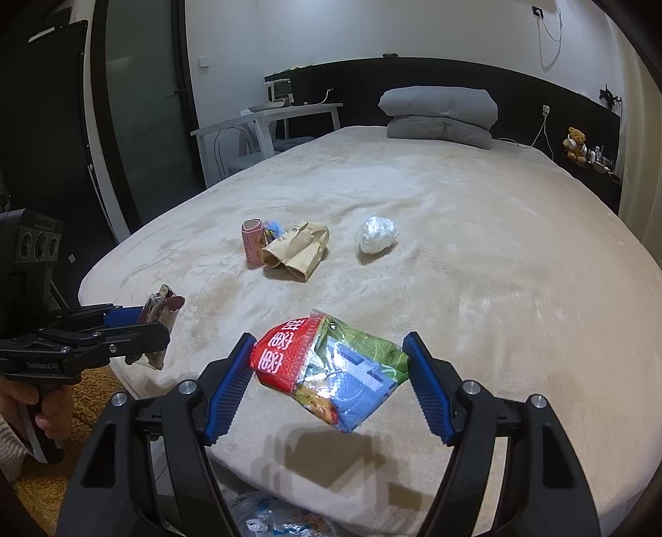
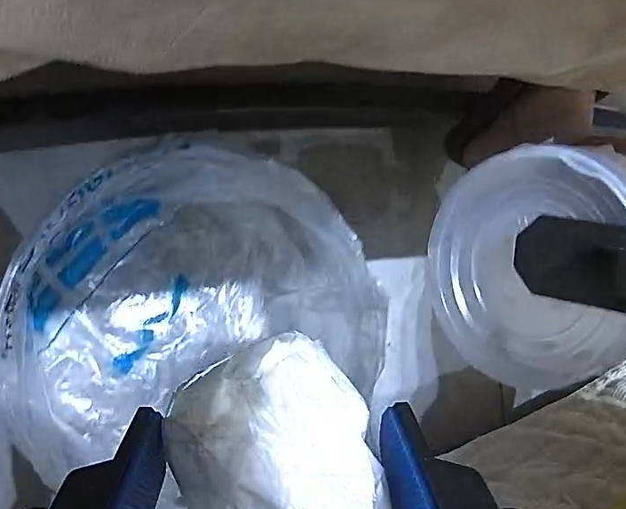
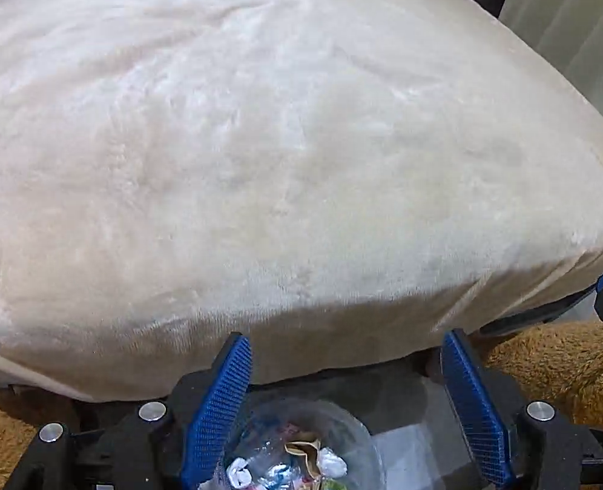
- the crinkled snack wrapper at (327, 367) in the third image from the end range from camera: 9.8 cm.
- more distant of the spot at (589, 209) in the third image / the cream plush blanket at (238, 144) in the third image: The spot at (589, 209) in the third image.
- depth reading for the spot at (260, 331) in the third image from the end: 25.9 cm.
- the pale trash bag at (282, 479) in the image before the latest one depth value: 8.8 cm.
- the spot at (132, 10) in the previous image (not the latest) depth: 13.1 cm.
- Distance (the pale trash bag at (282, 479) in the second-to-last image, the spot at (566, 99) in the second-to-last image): 40.7 cm.
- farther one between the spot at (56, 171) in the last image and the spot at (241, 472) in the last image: The spot at (241, 472) in the last image.
